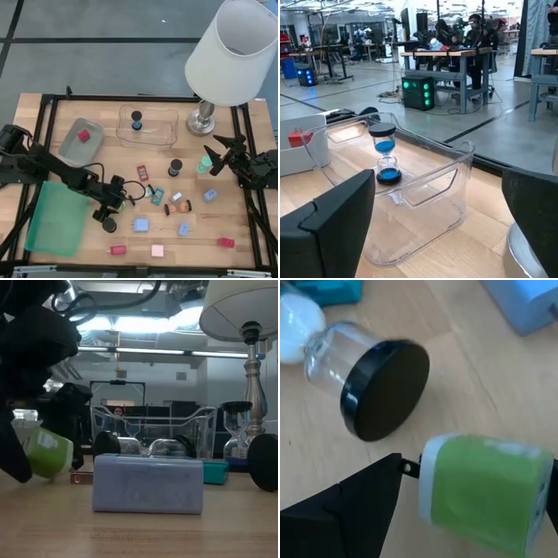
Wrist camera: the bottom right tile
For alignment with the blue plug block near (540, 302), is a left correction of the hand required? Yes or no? no
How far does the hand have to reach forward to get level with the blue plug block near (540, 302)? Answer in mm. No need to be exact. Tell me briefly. Roughly 28 millimetres.
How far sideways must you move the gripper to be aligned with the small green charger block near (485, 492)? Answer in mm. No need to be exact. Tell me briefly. Close to 2 millimetres to the right.
